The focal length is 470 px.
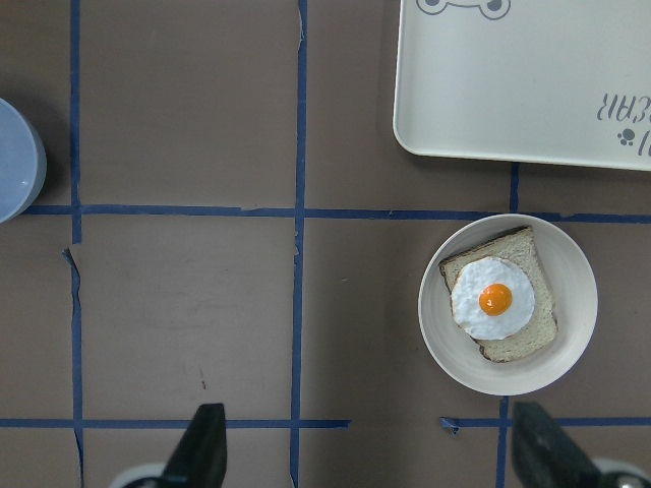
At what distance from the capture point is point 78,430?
523 mm

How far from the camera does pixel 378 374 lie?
53.6 cm

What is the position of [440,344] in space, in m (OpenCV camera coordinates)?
(0.124, 0.108, 0.519)

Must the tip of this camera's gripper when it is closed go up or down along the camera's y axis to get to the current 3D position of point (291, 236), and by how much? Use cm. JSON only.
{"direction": "up", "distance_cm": 6.8}

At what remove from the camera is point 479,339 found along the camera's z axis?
0.514 m

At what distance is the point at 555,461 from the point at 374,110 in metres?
0.450

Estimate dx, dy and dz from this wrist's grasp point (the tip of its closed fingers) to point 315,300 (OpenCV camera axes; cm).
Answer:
(-2.6, 0.4, 36.7)

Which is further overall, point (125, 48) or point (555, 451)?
point (125, 48)

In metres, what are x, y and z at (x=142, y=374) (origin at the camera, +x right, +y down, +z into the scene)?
(-0.206, 0.143, 0.523)

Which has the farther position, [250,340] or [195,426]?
[250,340]

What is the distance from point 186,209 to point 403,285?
254 millimetres

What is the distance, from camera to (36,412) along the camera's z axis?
52.0cm

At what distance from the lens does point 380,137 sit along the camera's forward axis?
520 millimetres

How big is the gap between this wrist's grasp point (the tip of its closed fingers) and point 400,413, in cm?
40.9

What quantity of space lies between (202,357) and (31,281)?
203 millimetres

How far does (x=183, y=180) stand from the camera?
512 millimetres

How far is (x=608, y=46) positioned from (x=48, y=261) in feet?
2.173

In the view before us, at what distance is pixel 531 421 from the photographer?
13.2 centimetres

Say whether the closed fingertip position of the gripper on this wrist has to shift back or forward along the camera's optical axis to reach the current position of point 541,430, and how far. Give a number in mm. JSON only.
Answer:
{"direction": "back", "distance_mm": 34}

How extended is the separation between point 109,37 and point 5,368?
37.7 cm

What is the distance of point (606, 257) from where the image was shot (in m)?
0.541

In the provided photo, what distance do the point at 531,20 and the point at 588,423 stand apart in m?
0.466

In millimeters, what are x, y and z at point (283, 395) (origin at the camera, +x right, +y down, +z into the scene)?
(-51, 169, 532)

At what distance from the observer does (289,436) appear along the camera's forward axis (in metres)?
0.535

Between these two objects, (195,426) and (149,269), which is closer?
(195,426)
